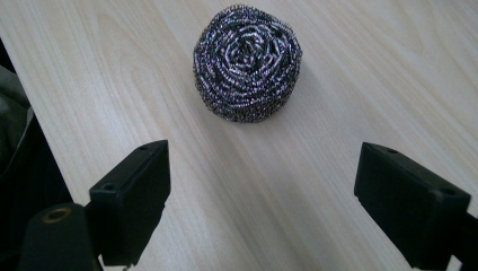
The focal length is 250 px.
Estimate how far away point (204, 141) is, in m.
0.154
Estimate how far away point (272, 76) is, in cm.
12.0
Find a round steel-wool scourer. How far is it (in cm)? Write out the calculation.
Pixel: (248, 52)
Edge pixels: (220, 116), (270, 15)
Size in pixels = √((270 - 220)² + (116 - 15)²) = 113 px
Physical size ≈ 5.9 cm
Distance from the camera = focal length × physical size / size in pixels = 250 × 5.9 / 113 = 13.1 cm
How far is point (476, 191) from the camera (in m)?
0.142
